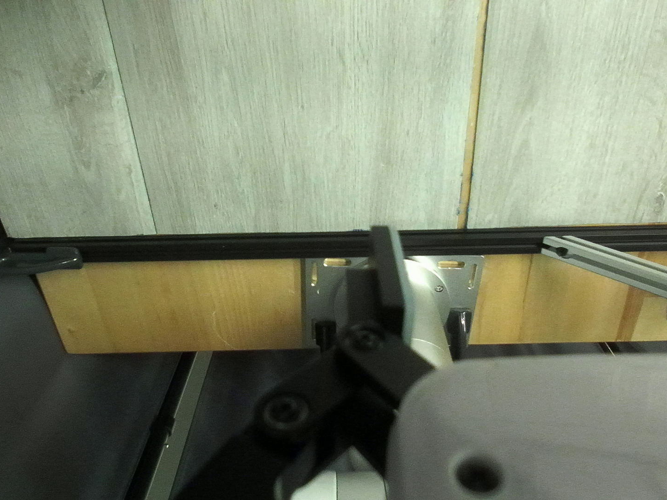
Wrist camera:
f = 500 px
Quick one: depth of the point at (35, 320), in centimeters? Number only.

54.9

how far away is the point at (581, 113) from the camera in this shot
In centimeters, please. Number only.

44.4

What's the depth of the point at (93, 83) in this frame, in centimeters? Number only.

43.9

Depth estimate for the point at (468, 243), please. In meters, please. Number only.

0.501

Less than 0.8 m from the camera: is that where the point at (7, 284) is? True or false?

true

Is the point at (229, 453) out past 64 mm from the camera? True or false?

true

